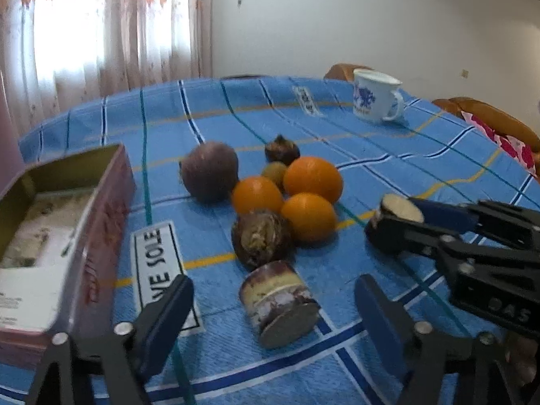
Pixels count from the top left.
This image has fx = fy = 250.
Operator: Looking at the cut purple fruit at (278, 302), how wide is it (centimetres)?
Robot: 3 cm.
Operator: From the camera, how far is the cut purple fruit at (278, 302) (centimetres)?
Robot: 10 cm.
